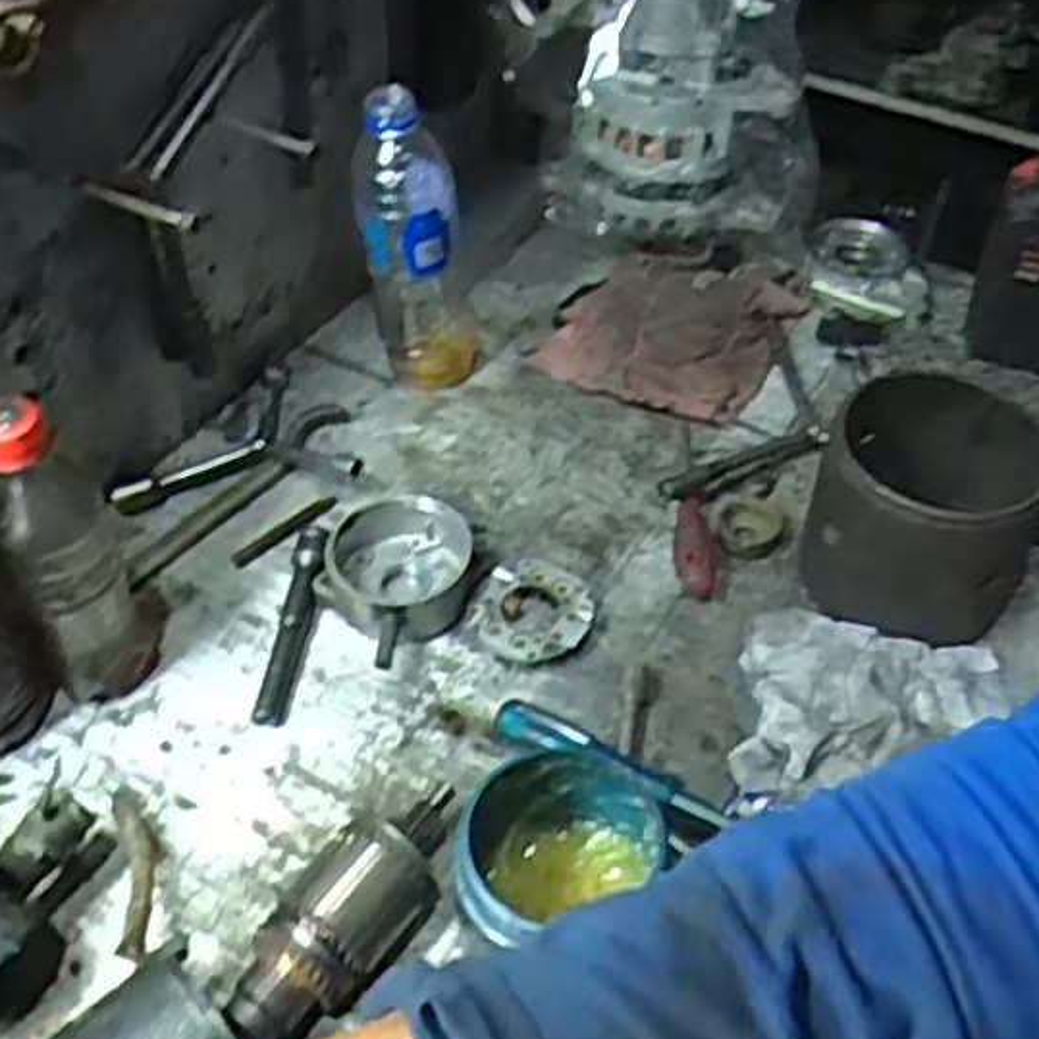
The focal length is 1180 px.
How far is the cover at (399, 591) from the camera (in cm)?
68.5
